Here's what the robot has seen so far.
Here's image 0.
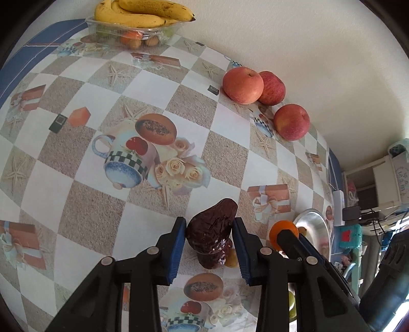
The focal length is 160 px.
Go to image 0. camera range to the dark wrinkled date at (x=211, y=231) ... 10.7 centimeters
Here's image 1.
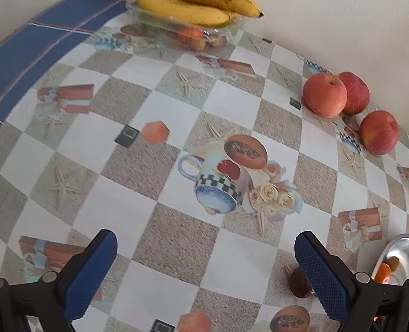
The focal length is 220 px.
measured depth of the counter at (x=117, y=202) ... 18.9 centimeters
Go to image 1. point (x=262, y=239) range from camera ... 20.1 centimeters
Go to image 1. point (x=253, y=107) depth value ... 26.8 centimeters
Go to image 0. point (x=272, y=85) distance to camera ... 24.7 centimeters
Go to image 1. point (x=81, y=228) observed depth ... 17.1 centimeters
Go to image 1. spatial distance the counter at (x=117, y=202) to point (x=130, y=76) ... 16.6 centimeters
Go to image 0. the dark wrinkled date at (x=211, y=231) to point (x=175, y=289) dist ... 9.6 centimeters
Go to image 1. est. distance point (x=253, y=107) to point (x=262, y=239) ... 16.5 centimeters
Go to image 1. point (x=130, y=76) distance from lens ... 25.3 centimeters
